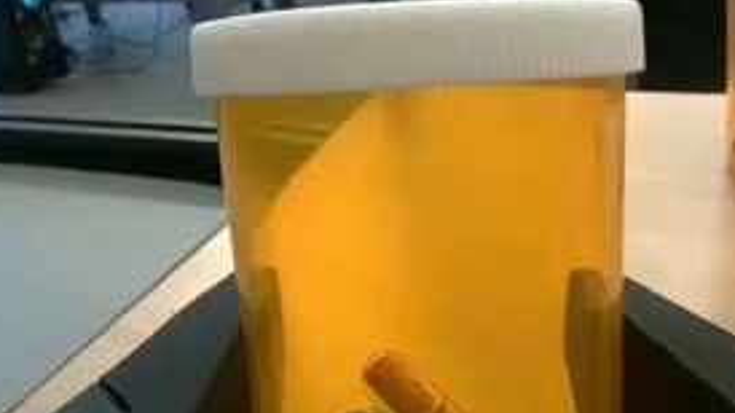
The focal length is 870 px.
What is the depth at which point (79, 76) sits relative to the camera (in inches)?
130.84

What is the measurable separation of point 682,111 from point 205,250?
0.433ft

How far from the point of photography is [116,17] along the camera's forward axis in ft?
12.059

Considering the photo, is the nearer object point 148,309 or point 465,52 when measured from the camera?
point 465,52

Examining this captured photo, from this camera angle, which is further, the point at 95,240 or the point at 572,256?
the point at 95,240

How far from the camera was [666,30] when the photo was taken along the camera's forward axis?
240.8 cm

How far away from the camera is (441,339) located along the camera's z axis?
0.261 ft

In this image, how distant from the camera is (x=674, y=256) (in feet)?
0.571

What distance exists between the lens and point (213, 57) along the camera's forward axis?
3.09 inches

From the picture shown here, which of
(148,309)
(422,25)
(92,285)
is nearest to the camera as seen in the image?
(422,25)

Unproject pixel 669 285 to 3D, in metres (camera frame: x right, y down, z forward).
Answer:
(0.056, 0.015, 0.165)

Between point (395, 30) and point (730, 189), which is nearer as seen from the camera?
point (395, 30)

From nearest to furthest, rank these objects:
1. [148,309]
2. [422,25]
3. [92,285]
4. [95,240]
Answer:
[422,25]
[148,309]
[92,285]
[95,240]

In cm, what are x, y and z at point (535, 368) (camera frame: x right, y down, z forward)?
(1.5, 1.5, 8.1)

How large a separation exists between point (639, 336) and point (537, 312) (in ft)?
0.046

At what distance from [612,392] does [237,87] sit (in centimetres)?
4.8

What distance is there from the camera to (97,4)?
328.7 cm

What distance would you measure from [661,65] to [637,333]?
2.540 metres

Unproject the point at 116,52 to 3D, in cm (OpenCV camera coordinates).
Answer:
(-101.9, -62.9, 353.0)

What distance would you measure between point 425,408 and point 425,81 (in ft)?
0.098

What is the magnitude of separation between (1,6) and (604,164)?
325.7 cm

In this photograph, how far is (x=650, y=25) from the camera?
7.967 feet

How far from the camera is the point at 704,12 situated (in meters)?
2.325
